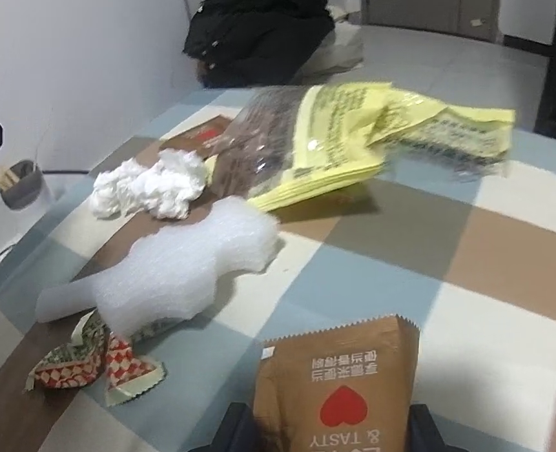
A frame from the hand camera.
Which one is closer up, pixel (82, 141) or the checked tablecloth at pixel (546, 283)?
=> checked tablecloth at pixel (546, 283)
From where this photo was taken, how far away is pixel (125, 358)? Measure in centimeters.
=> 15
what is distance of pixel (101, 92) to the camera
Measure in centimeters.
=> 105
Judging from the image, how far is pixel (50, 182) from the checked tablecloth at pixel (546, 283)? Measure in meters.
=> 1.05
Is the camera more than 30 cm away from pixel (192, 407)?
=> no
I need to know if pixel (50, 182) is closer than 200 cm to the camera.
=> yes
